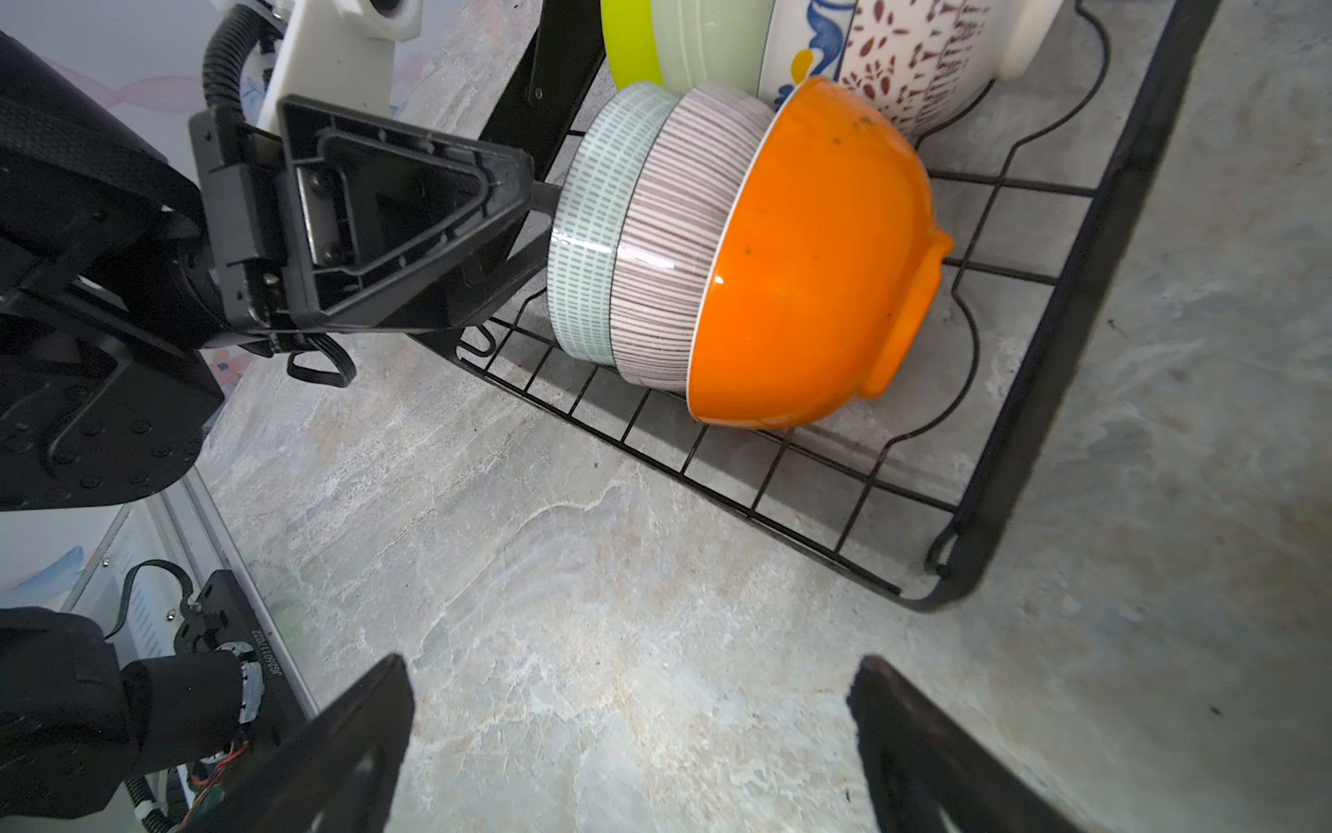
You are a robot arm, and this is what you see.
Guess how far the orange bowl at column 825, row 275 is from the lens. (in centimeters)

The depth is 13.9 cm.

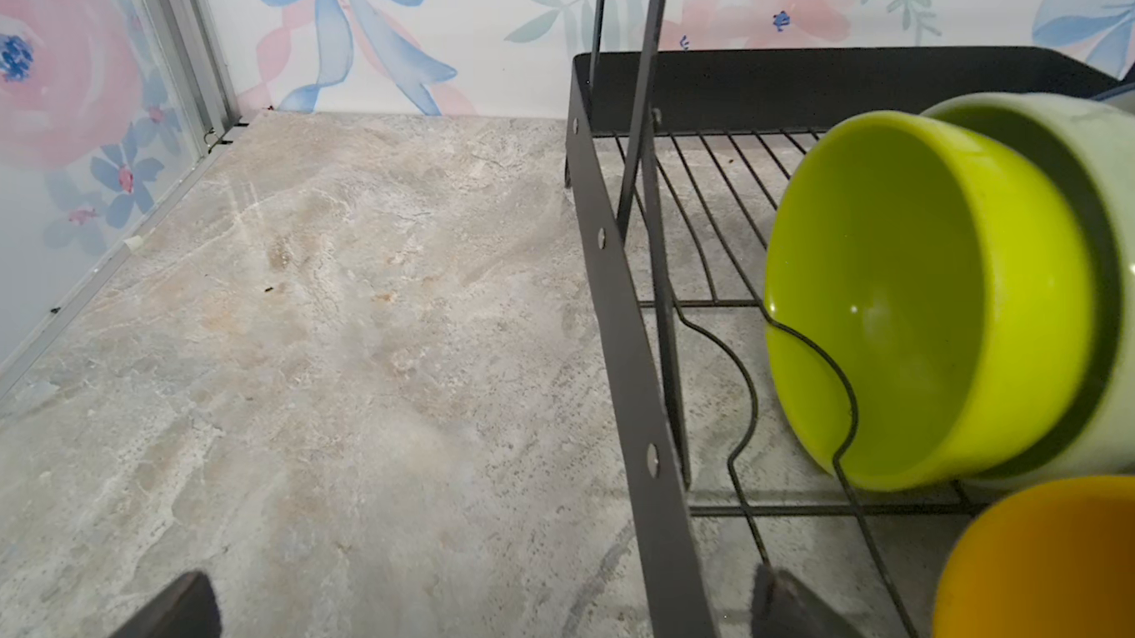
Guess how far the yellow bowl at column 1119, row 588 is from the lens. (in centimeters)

The depth is 10.9 cm.

